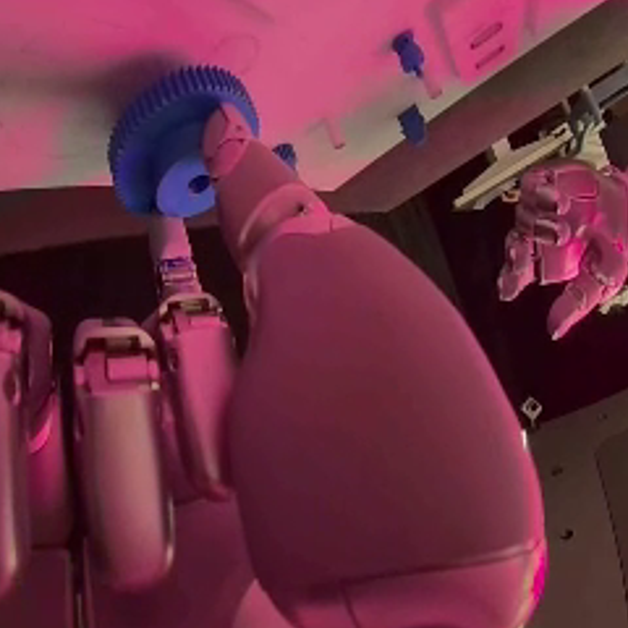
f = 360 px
- range to the point at (226, 51): 12.0 centimetres
- the point at (134, 71)/the point at (511, 87) closer to camera: the point at (134, 71)
- nearest to cam (the point at (87, 215)|the point at (61, 48)): the point at (61, 48)
